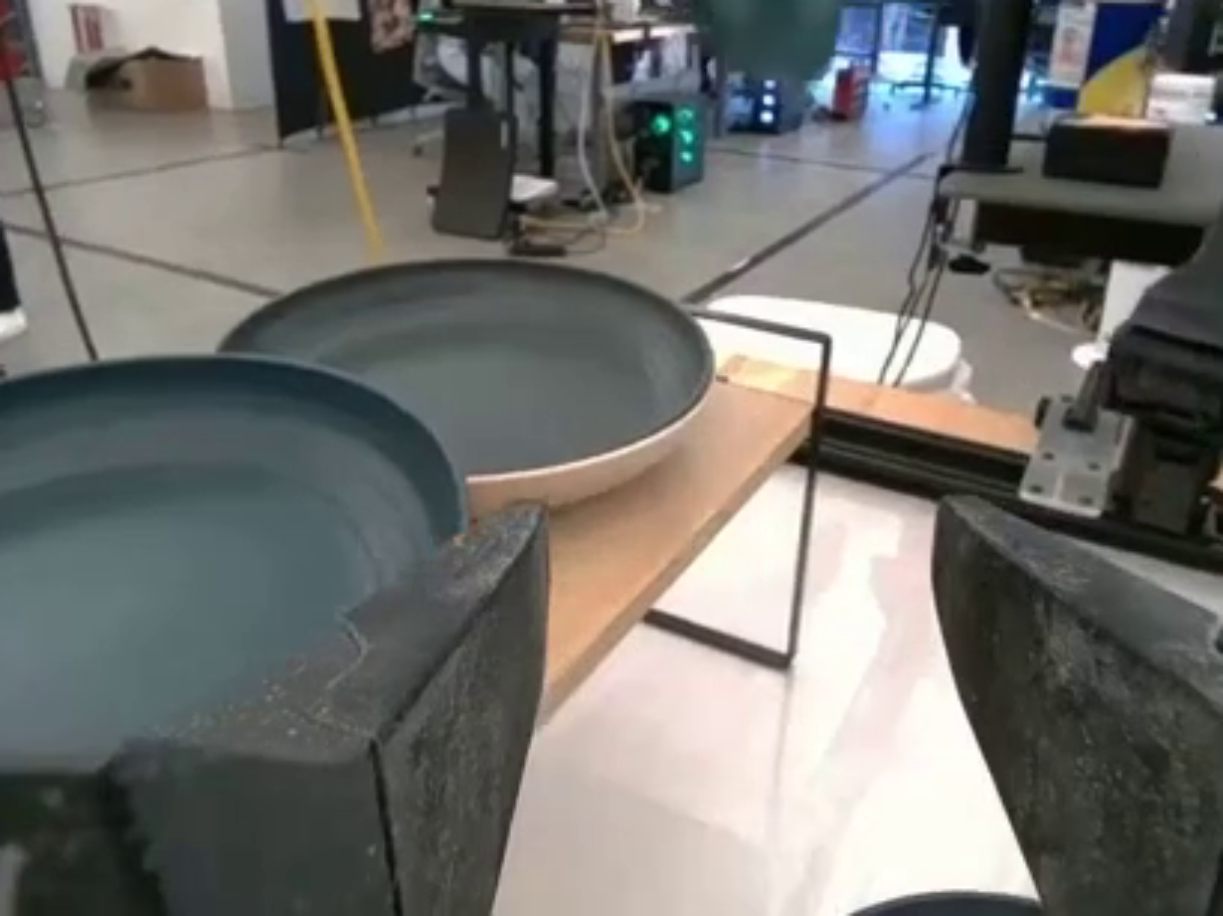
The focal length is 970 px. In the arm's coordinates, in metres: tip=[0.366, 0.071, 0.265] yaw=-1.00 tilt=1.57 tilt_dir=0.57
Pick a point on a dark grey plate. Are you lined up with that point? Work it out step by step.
Dark grey plate: at (43, 556)
Where the gripper would land if it went straight down: below the image
Offset right in the image ~ -0.166 m
Offset up in the image ~ 0.123 m
Image right, in the arm's axes = (cos(yaw), sin(yaw)) = (cos(-1.00), sin(-1.00)) = (0.540, -0.841)
Image up, in the arm's axes = (-sin(yaw), cos(yaw)) = (0.841, 0.540)
Move = offset right * image right + offset up * image up = -0.166 * (0.540, -0.841) + 0.123 * (0.841, 0.540) = (0.014, 0.206) m
New position = tip + move = (0.366, 0.071) + (0.014, 0.206) = (0.380, 0.277) m
Length of the move = sqrt(0.014**2 + 0.206**2) = 0.206 m
Lined up (within 0.02 m)? 0.206 >= 0.02, so no
